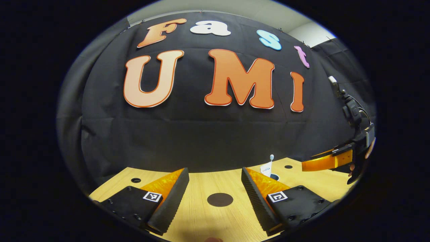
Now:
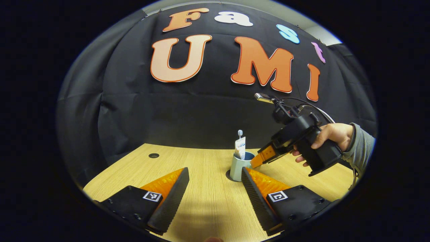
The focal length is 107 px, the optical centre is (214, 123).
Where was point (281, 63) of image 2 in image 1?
[260, 75]
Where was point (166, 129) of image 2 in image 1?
[144, 156]
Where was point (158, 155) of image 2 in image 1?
[139, 180]
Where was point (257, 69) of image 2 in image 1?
[233, 86]
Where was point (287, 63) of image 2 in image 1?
[267, 75]
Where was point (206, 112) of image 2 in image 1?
[182, 137]
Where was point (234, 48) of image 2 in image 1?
[207, 64]
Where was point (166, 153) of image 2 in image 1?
[148, 177]
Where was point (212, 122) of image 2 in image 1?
[189, 147]
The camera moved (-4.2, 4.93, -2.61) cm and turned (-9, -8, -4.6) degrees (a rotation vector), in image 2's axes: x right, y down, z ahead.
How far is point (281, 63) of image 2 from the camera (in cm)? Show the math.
In image 1: (260, 75)
Lens distortion: too large to triangulate
Estimated depth ≈ 40.8 cm
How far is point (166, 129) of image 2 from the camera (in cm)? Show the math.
In image 1: (144, 156)
Lens distortion: too large to triangulate
Estimated depth ≈ 53.3 cm
